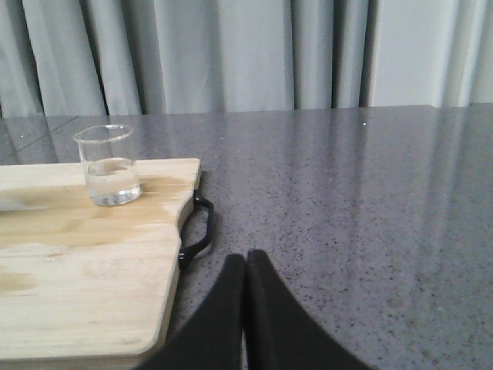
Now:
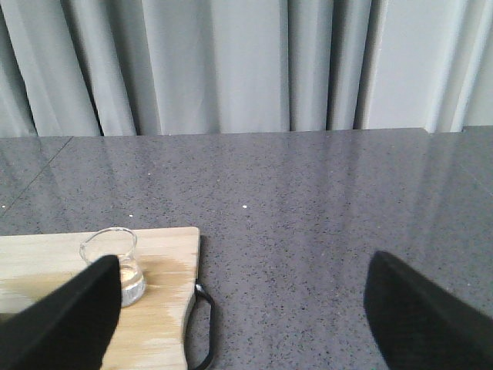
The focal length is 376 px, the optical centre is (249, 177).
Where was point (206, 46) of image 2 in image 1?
[212, 22]
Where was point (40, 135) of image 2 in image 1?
[47, 115]
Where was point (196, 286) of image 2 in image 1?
[194, 195]
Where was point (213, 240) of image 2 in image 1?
[214, 174]
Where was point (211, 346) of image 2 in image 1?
[208, 233]
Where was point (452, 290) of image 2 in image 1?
[470, 201]
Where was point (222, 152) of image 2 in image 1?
[226, 122]
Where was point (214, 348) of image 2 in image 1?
[211, 238]
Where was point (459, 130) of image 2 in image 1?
[466, 105]
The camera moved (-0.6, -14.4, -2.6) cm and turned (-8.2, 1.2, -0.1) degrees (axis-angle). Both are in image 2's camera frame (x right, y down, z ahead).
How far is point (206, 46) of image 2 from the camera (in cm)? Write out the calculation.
Same point in image 1: (212, 22)
Lens distortion: small
Without the rotation = (212, 22) rotated by (8.2, -1.2, 0.1) degrees = (201, -46)
Shift in y = -46 - 46 = -92 px
Pixels from centre = -46 - 177 = -223 px
Depth = (focal length * move down - pixels from centre * move ahead) / shift = (376 * (-14.4) - (-223) * (-2.6)) / (-92) = (-5414.4 - 579.8) / (-92) = -5994.2 / (-92) = 65.2 cm
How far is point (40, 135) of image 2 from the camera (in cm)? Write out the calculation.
Same point in image 1: (47, 115)
Lens distortion: small
Without the rotation = (47, 115) rotated by (8.2, -1.2, 0.1) degrees = (30, 57)
Shift in y = 57 - 135 = -78 px
Pixels from centre = 57 - 177 = -120 px
Depth = (focal length * move down - pixels from centre * move ahead) / shift = (376 * (-14.4) - (-120) * (-2.6)) / (-78) = (-5414.4 - 312) / (-78) = -5726.4 / (-78) = 73.4 cm
